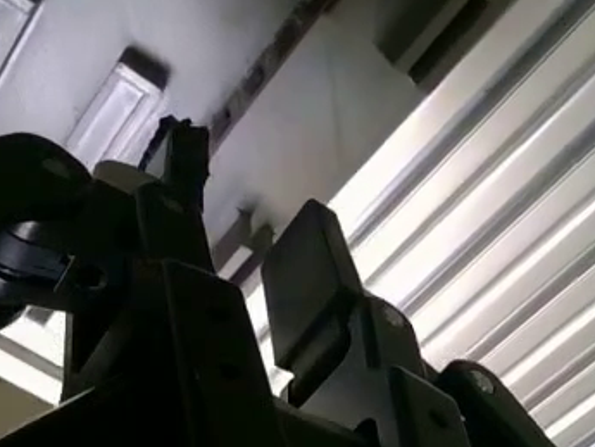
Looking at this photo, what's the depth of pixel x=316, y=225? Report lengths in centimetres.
14.0

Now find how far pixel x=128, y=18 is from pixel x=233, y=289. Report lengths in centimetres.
14.5

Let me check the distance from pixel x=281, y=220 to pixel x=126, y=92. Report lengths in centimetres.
7.3

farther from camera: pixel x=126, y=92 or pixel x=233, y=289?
pixel x=126, y=92

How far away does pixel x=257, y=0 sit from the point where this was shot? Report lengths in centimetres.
21.4

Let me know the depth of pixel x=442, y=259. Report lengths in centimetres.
27.4

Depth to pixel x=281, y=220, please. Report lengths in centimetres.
25.2

